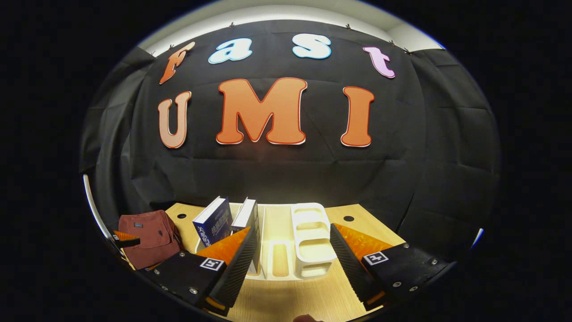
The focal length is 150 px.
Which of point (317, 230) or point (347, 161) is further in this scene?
point (347, 161)

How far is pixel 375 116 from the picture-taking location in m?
0.52

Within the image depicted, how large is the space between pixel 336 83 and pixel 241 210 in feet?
1.99

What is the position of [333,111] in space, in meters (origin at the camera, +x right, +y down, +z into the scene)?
(0.178, -0.233, 0.506)

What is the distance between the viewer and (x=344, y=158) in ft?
1.89

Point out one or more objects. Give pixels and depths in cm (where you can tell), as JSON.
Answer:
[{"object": "schoolbag", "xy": [150, 242]}, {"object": "blue book", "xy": [213, 227], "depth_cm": 26.4}, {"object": "rack", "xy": [308, 237], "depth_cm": 30.8}]

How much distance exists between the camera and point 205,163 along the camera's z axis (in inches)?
22.55

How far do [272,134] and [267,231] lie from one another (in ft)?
1.32

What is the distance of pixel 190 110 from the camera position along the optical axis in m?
0.50

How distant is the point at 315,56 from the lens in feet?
1.50

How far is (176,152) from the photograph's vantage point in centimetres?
55.8

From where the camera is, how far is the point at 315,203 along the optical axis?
0.44m

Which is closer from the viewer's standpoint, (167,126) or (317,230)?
(317,230)

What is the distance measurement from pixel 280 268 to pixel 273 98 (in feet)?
2.14

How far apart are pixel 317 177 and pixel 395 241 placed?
0.48m

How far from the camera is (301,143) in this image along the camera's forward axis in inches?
21.42

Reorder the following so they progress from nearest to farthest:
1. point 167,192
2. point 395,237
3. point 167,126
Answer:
point 395,237, point 167,126, point 167,192

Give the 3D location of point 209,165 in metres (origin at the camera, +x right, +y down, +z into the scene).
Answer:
(-0.345, 0.003, 0.578)
